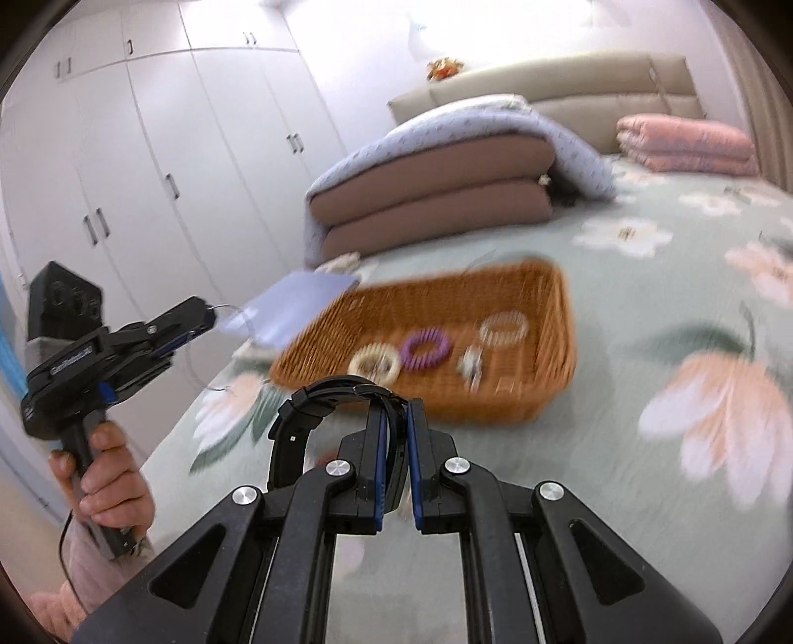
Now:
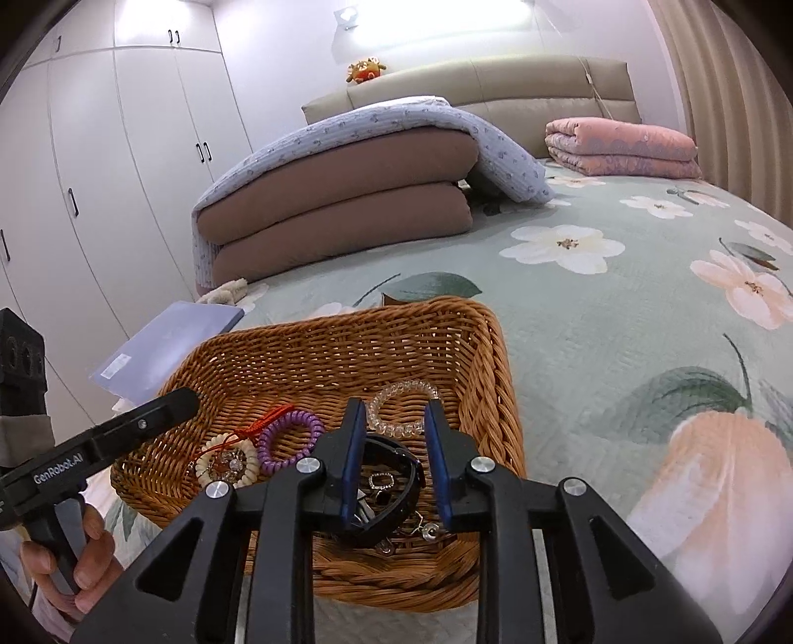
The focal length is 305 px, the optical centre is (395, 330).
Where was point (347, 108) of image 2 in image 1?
[432, 105]
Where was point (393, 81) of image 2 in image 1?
[471, 79]
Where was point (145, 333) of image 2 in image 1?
[269, 293]
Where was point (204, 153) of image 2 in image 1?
[296, 144]
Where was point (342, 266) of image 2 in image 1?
[444, 246]
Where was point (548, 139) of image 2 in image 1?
[619, 136]
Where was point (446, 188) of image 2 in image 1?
[528, 184]
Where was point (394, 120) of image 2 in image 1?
[484, 125]
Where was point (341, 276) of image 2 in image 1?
[444, 253]
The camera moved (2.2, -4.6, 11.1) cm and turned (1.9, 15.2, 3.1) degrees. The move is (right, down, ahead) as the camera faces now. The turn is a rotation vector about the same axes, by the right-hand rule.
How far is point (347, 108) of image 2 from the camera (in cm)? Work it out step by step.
In image 1: (432, 105)
Lens distortion: too large to triangulate
Depth: about 129.6 cm
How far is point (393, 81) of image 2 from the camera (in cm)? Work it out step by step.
In image 1: (471, 79)
Lens distortion: too large to triangulate
Depth: about 118.5 cm
